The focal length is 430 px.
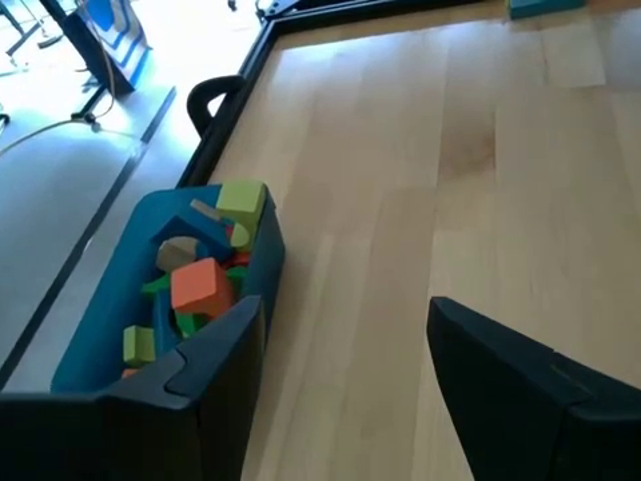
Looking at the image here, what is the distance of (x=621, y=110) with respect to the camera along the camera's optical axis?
1.261 feet

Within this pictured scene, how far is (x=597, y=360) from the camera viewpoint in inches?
10.62

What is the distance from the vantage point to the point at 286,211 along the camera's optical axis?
0.413 metres

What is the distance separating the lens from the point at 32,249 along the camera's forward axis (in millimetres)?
1953

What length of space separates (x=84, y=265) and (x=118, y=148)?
783mm

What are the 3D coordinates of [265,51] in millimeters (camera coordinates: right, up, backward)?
(-78, 261, -596)

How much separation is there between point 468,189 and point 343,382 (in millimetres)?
195

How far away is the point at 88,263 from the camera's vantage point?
1.792 metres

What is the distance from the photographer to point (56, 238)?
1.955 meters

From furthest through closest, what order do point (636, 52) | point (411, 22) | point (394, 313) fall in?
point (411, 22), point (636, 52), point (394, 313)

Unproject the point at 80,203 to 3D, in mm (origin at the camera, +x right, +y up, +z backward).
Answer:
(-1189, 182, -2068)

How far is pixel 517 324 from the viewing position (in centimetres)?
29.5

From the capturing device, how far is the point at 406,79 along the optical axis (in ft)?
1.607

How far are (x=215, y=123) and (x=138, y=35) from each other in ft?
9.230

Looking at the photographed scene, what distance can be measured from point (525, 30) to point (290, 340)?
426 millimetres

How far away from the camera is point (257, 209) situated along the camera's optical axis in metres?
0.313

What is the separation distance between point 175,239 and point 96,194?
2.032 meters

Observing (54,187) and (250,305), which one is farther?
(54,187)

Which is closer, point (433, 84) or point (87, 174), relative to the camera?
point (433, 84)

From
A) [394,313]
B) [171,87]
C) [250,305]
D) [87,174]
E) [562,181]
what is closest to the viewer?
[250,305]

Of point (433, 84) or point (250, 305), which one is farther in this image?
point (433, 84)

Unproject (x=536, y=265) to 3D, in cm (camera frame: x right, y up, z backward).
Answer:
(15.4, -1.8, -31.7)

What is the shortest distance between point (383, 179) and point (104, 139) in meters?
2.416
